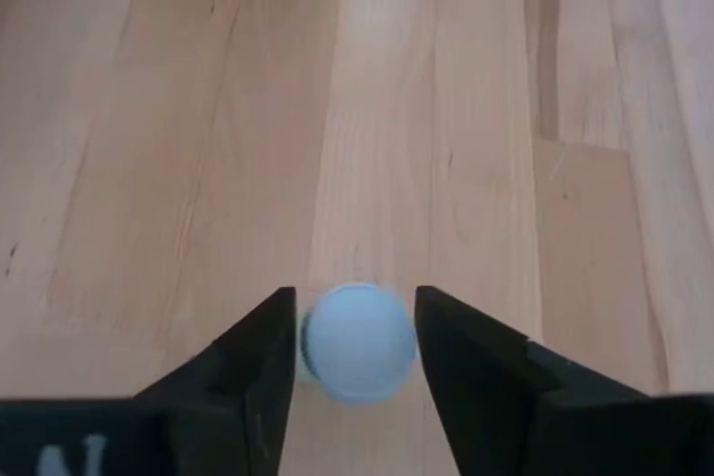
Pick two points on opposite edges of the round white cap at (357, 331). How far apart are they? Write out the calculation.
Real span ≈ 2.6 cm
Opposite edges: (357, 282), (357, 402)
Span in pixels = 402 - 282 = 120 px
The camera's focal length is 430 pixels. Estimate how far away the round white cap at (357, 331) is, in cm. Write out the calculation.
Distance from the camera = focal length × real span / span in pixels = 430 × 2.6 / 120 = 9.3 cm
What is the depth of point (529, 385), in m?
0.063
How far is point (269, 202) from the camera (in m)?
0.169
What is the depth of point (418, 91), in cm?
19.2
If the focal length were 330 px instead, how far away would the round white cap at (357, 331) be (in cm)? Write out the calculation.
Distance from the camera = focal length × real span / span in pixels = 330 × 2.6 / 120 = 7.2 cm
